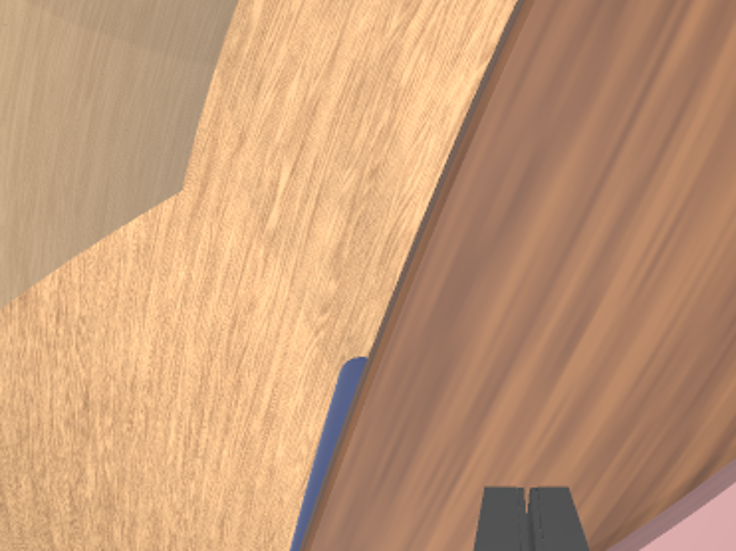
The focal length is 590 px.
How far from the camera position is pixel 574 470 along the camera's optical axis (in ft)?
0.546

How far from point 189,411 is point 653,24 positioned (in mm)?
1127

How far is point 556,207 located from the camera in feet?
0.456

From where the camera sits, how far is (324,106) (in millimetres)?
879

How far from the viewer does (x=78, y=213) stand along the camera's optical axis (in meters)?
0.623

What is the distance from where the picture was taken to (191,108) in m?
0.850

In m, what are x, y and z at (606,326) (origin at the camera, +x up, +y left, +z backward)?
(-0.013, -0.064, -0.148)

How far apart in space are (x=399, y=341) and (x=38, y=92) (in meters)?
0.472

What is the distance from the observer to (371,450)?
171 millimetres

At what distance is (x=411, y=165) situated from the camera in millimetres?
895

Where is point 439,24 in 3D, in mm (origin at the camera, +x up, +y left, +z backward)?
(375, -94, -814)

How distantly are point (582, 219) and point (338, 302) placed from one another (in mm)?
861

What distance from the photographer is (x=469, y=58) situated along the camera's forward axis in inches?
32.55

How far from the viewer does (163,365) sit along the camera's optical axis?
108.0 cm

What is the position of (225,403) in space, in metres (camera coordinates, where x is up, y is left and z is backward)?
(-0.240, 0.281, -1.094)
